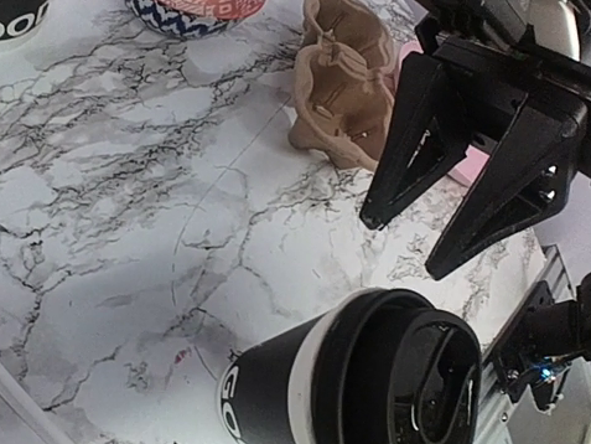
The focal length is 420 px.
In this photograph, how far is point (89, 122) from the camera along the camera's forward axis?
23.3cm

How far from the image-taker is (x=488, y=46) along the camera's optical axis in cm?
15.6

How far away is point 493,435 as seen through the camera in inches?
13.74

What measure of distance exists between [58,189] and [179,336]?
0.108 m

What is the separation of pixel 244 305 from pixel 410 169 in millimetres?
128

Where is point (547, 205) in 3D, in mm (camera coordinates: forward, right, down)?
(160, 109, -9)

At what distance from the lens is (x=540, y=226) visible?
0.607 m

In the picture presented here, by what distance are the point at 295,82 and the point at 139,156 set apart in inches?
4.63

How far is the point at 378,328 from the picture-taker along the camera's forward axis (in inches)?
5.29

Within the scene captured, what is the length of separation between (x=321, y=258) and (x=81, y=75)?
20.9 centimetres

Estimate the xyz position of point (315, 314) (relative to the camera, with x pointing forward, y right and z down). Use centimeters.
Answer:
(27.7, 1.3, 6.2)

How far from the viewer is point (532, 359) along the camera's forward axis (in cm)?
40.2

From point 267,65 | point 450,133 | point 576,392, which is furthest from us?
point 576,392

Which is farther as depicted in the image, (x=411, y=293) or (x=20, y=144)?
(x=20, y=144)

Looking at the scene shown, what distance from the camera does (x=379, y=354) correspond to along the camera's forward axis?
126 mm

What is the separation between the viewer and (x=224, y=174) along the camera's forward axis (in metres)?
0.276

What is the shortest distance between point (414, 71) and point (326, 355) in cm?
12.4

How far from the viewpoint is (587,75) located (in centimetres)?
12.7

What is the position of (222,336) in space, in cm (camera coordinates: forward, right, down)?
(23.5, -4.2, 6.6)

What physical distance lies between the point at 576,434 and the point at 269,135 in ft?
1.943

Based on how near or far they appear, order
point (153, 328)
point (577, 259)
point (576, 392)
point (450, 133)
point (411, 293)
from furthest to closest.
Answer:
point (577, 259) > point (576, 392) > point (153, 328) > point (450, 133) > point (411, 293)

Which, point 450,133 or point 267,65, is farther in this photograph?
point 267,65
